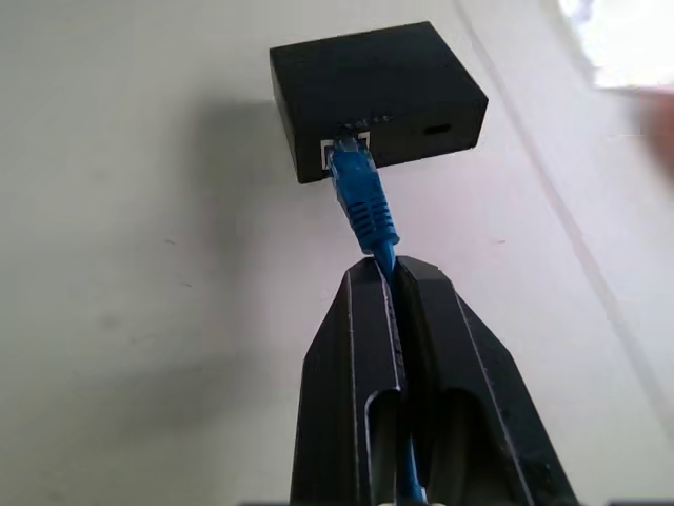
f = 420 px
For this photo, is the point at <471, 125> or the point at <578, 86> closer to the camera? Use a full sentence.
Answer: Between the point at <471, 125> and the point at <578, 86>, the one closer to the camera is the point at <471, 125>.
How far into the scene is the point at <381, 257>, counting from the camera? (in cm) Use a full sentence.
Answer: The camera is separated from the point at <381, 257> by 9.1 centimetres.
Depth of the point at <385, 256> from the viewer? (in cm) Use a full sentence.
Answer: The depth of the point at <385, 256> is 9.0 centimetres.
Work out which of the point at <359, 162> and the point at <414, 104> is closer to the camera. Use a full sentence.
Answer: Measured from the camera, the closer of the point at <359, 162> and the point at <414, 104> is the point at <359, 162>.
